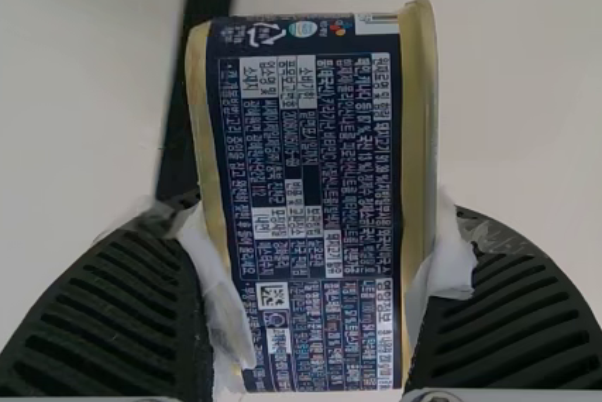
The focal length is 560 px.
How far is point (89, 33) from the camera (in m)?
0.20
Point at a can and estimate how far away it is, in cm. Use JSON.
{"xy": [315, 161], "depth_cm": 10.2}
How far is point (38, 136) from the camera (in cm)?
21.1
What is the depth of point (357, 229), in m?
0.11
